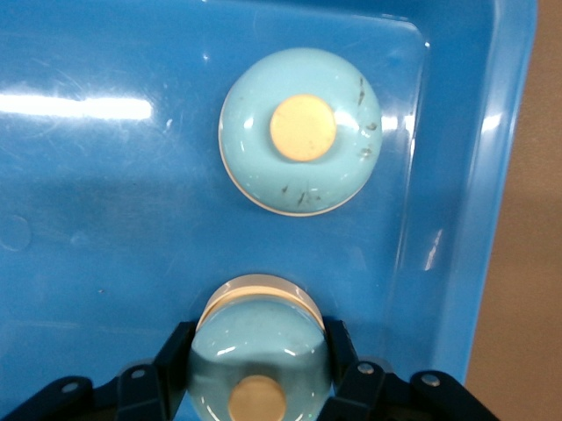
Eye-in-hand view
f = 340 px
Operator: How far is it from point 550,223 over to point 318,258?
a. 6.5 centimetres
b. 10.6 centimetres
Robot: b
Operator: I'd like the distance from the camera to point 145,196.
a. 20.9 centimetres
b. 10.4 centimetres
c. 14.8 centimetres
d. 7.3 centimetres
Robot: c
Operator: How far from the camera would you say point 175,50 is?
a. 7.2 centimetres
b. 13.9 centimetres
Robot: b
Operator: Point 492,22 and point 163,339: which is further from the camera?
a. point 492,22
b. point 163,339
Robot: b
Operator: Point 318,258 — depth?
a. 7.4 centimetres
b. 5.2 centimetres
c. 15.1 centimetres
d. 10.6 centimetres
Robot: c
Operator: Distance of point 145,196 relative to point 306,303?
a. 8.3 centimetres
b. 13.7 centimetres
Robot: a
Operator: Please tell me the depth of point 550,223 as seen from the camera.
a. 8.3 centimetres
b. 15.2 centimetres
Robot: b
Operator: I'm wondering how far point 492,22 is from point 163,339.
a. 18.1 centimetres
b. 33.6 centimetres
Robot: a
